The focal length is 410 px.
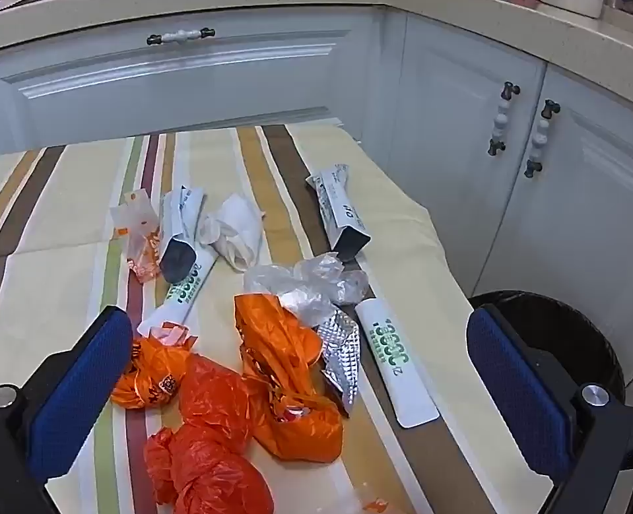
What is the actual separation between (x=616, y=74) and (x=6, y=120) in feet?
3.012

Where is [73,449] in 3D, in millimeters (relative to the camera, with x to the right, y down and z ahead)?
(-53, 46, 72)

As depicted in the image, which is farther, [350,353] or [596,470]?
[350,353]

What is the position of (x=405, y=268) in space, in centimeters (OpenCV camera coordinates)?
(6.6, 1.0, 30.1)

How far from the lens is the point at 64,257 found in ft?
0.938

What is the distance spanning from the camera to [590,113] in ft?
1.347

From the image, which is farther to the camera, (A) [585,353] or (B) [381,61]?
(B) [381,61]

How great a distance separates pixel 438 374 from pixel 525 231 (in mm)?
441

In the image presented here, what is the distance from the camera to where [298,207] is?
357 mm

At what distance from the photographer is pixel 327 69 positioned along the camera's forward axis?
75.1 centimetres

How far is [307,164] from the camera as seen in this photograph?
41.5 cm

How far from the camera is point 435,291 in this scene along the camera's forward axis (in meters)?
0.284

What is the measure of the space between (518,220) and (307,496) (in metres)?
0.549

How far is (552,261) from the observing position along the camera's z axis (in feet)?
1.780

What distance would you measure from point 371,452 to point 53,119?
707 millimetres

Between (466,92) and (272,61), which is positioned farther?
(272,61)

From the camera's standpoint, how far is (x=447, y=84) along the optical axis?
63.8 cm

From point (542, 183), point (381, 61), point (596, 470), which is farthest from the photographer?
point (381, 61)

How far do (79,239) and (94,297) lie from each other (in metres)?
0.077

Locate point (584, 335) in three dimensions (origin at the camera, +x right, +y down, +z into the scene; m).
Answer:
(0.371, 0.123, 0.474)

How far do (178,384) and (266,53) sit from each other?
649 mm

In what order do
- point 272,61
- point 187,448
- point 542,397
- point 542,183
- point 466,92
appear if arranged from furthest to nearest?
point 272,61
point 466,92
point 542,183
point 187,448
point 542,397

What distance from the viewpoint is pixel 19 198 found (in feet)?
1.125
